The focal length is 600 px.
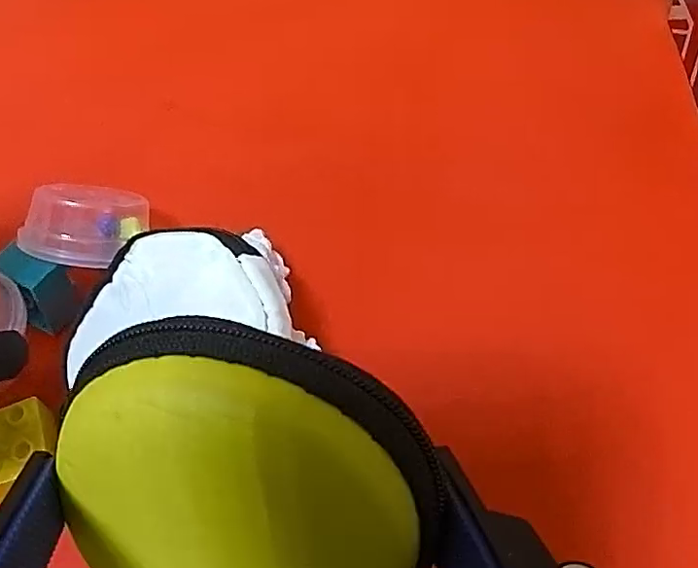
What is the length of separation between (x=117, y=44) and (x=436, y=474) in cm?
38.4

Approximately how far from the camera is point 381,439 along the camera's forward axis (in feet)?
0.296

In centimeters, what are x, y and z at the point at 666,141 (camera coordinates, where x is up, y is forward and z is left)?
(8.1, 30.2, -18.5)

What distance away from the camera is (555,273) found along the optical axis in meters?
0.250

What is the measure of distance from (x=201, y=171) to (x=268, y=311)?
0.138 metres

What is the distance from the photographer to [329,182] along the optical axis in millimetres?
282

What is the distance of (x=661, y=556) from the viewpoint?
178 millimetres

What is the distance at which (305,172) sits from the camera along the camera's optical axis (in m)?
0.287

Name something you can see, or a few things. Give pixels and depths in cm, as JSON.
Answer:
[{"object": "round yellow zip pouch", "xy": [236, 496], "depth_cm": 9.0}]

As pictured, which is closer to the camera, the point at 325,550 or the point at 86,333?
the point at 325,550

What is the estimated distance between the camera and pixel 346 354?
0.229m

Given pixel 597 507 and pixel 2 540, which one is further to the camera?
pixel 597 507

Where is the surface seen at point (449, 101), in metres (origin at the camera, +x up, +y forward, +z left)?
(0.100, 0.319, -0.058)

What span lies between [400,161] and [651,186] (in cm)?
13.4

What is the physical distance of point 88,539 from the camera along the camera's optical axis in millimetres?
99

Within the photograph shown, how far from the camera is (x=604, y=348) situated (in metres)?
0.228

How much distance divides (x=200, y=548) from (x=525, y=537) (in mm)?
55

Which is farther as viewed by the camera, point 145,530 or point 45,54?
point 45,54
